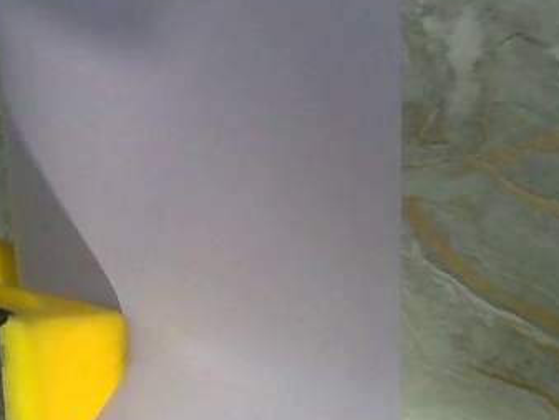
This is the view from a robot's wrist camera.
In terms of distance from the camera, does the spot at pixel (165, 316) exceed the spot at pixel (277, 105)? yes
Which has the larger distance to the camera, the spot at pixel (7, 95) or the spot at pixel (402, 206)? spot at pixel (7, 95)
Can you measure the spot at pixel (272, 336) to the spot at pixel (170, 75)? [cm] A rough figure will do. 6
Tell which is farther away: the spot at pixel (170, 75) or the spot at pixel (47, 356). spot at pixel (170, 75)
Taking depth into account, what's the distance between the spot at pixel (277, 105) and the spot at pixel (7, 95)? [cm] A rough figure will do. 9
